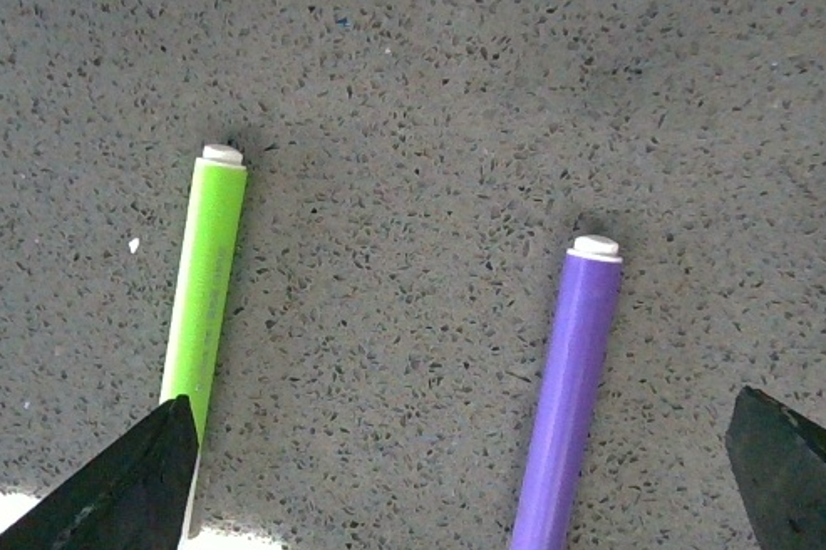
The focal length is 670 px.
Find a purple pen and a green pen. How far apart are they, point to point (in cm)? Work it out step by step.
Purple pen: at (563, 445), depth ≈ 19.0 cm
Green pen: at (203, 302), depth ≈ 19.7 cm
Gap across the image ≈ 11.2 cm
Depth gap = 19.7 − 19.0 = 0.7 cm
Total distance = √(gap across the image² + depth gap²) = √(11.2² + 0.7²) = 11.2 cm
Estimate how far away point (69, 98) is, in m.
0.207
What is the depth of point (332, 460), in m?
0.204
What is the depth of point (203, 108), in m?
0.202
